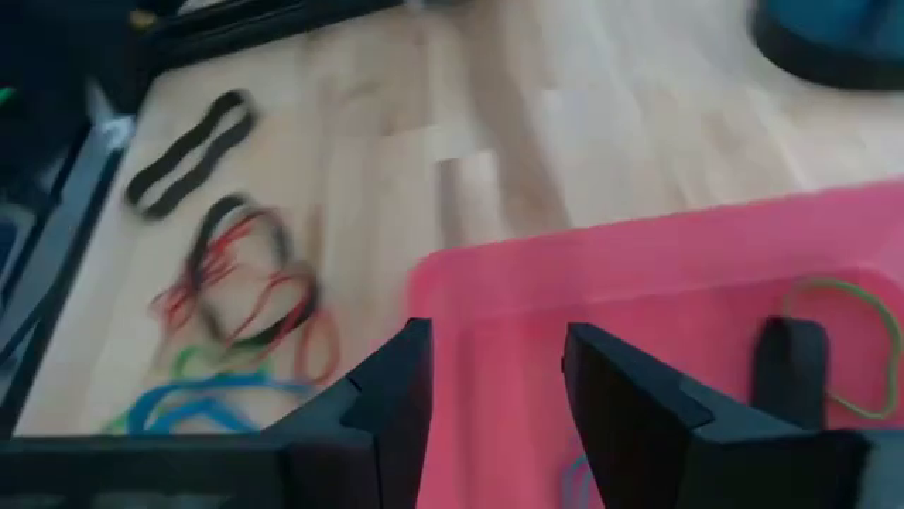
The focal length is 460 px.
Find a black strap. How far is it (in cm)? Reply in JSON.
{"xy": [233, 99], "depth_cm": 44.5}
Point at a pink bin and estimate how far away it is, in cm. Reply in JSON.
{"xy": [675, 280], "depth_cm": 25.1}
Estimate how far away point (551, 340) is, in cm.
25.9
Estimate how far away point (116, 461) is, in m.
0.035
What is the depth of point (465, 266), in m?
0.228
